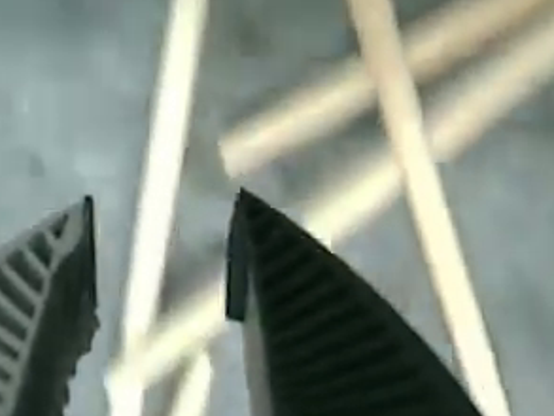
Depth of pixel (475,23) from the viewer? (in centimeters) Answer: 13.0 centimeters
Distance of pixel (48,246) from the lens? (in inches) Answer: 4.3 inches
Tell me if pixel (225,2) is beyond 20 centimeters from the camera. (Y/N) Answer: N
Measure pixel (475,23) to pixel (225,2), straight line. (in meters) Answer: 0.037 meters
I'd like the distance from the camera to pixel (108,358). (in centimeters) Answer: 16.2 centimeters
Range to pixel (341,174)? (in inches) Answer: 5.7 inches
